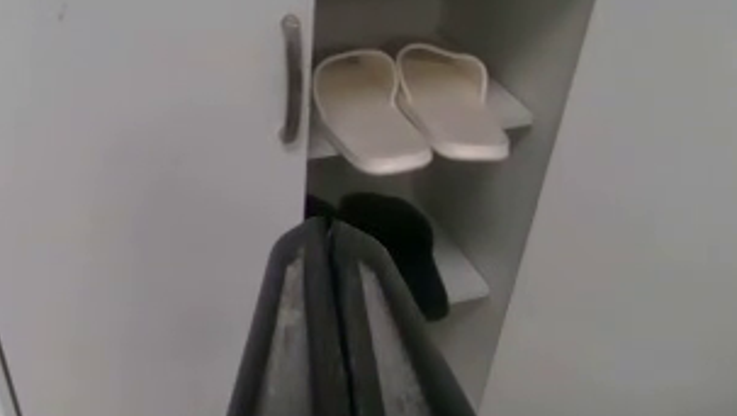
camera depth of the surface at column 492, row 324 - 96.5cm.
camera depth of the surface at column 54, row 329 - 63.8cm.
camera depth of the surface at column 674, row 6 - 68.9cm.
